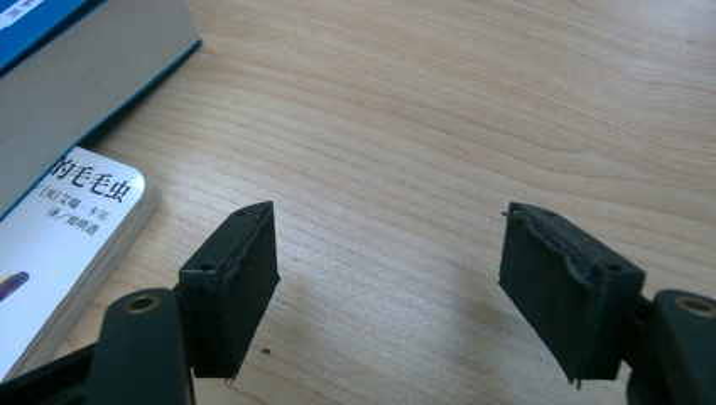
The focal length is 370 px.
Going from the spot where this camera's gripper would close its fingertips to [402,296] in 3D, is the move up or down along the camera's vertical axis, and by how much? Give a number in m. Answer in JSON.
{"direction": "down", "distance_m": 0.023}

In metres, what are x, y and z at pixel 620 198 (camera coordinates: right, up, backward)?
(0.093, 0.001, -0.129)

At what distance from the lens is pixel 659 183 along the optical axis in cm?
13.1

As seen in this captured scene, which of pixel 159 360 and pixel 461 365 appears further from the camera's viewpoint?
pixel 461 365

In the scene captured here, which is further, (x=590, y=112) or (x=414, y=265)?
(x=590, y=112)

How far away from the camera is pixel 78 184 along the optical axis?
0.412 ft

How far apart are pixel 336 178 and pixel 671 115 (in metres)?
0.135

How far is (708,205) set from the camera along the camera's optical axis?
5.00 inches

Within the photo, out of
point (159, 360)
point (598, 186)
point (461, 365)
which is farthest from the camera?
point (598, 186)

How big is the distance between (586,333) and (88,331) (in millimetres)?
135

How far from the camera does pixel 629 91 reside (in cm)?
15.1

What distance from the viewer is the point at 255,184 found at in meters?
0.137

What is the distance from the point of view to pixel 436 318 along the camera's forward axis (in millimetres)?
113

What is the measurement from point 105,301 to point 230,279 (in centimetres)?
8.0

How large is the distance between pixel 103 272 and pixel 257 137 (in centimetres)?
7.1

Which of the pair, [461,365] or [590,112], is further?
[590,112]

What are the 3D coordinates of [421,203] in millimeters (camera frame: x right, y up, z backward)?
(23, 0, -131)

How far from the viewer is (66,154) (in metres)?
0.131

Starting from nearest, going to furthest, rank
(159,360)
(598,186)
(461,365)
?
1. (159,360)
2. (461,365)
3. (598,186)

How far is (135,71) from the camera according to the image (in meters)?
0.146

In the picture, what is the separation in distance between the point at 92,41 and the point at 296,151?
0.078 metres

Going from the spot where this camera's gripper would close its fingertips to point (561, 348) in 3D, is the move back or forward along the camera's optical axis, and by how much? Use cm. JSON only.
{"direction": "back", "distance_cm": 4.3}

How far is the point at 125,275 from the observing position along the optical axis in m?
0.122

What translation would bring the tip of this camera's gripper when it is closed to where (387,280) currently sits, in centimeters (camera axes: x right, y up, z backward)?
(0.1, -1.9, -0.6)

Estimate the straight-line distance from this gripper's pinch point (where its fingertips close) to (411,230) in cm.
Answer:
1.7

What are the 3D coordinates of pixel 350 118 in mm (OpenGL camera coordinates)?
(-3, 34, -149)

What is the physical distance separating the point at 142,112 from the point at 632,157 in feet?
0.643
